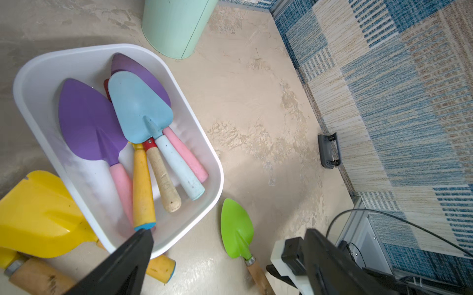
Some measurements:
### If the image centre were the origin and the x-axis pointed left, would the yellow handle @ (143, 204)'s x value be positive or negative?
positive

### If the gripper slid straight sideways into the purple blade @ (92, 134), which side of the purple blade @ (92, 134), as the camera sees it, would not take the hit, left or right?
left

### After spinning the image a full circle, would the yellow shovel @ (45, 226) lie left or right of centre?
left

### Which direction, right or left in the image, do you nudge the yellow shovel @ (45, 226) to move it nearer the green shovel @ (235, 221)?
right

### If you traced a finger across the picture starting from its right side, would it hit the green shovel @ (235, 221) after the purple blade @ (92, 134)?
no

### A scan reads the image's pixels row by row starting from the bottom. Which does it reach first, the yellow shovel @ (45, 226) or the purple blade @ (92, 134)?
the yellow shovel

